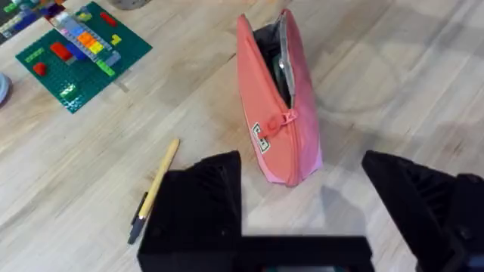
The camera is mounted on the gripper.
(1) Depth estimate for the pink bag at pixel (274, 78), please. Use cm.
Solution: 33.8 cm
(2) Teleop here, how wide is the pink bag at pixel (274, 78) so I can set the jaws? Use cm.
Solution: 8.8 cm
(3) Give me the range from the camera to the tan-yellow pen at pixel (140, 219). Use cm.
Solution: 34.2 cm
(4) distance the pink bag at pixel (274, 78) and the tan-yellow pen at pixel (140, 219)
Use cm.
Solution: 24.1 cm
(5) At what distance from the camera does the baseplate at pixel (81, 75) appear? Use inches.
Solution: 16.9 in
